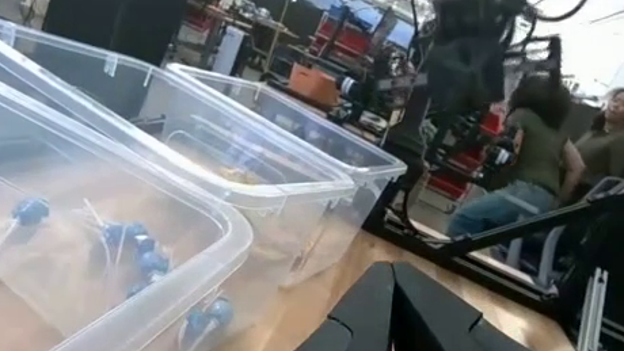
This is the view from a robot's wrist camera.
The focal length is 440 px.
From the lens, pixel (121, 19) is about 2.828 m away.
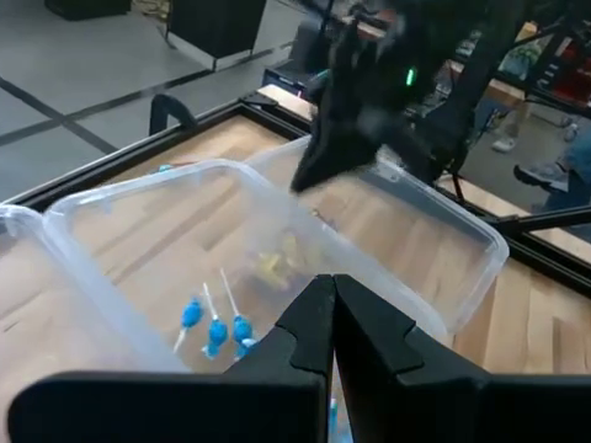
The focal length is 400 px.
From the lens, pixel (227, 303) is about 0.442 m away.
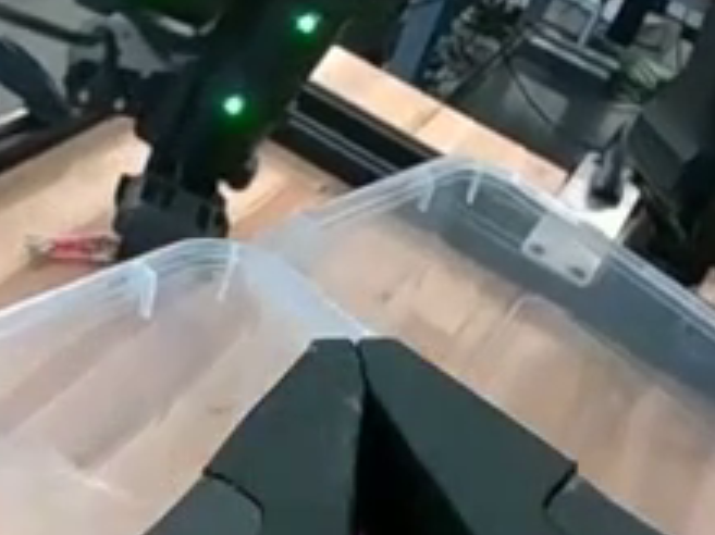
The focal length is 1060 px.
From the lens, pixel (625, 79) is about 2.816 m away.
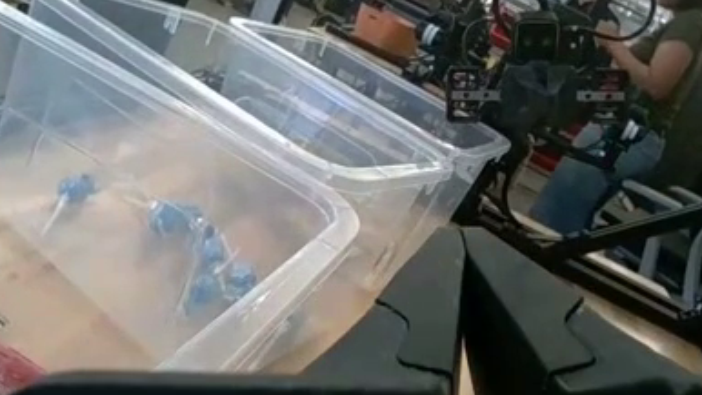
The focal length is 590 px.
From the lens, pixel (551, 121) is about 0.544 m away.
